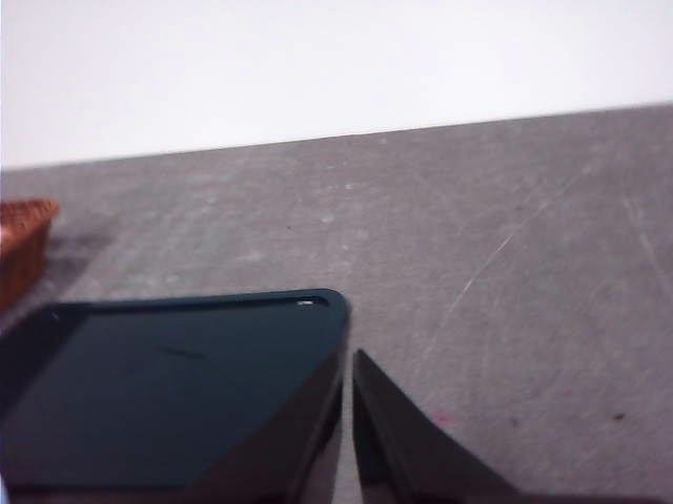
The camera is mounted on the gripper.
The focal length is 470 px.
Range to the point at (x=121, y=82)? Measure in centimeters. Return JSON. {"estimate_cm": 72.2}
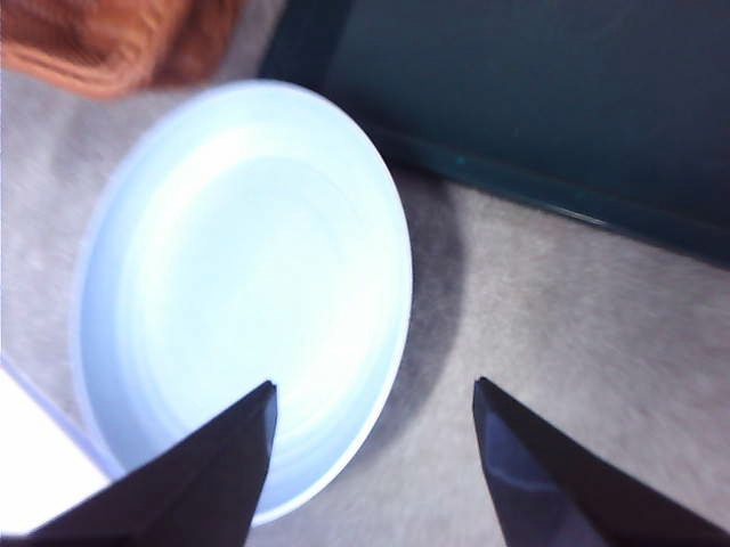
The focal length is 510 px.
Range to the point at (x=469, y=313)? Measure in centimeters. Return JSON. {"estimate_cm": 20.5}
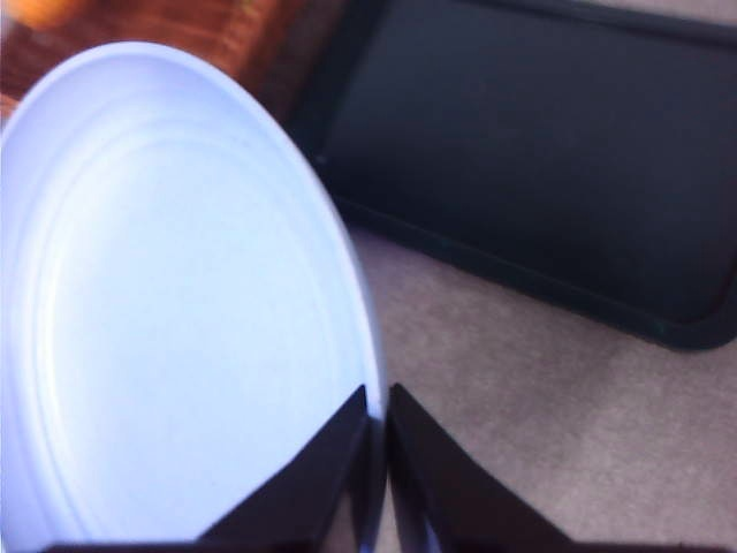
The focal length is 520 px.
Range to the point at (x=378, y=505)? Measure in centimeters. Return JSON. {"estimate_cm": 10.4}
